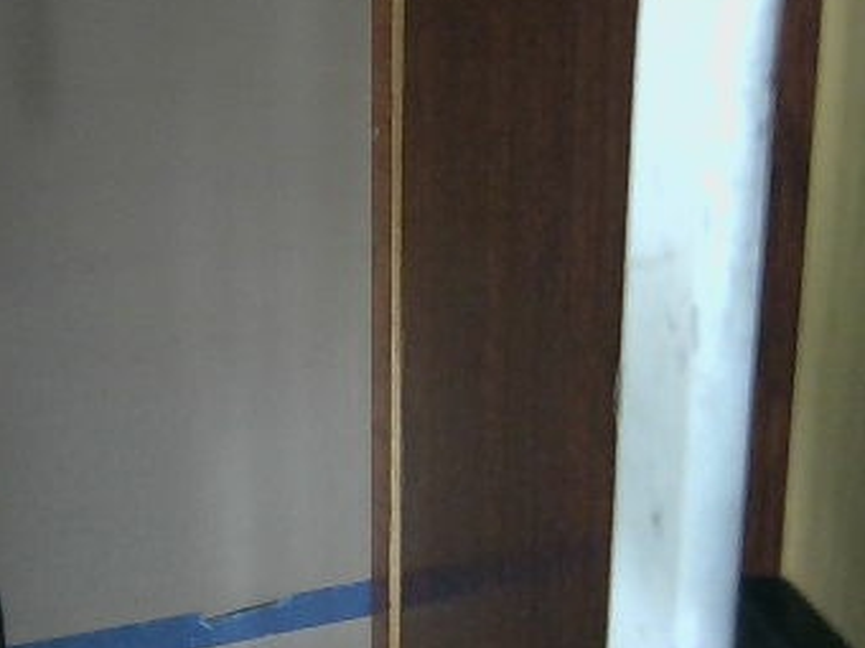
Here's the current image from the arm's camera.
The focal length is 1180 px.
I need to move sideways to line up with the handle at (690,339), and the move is 0.03 m to the right.
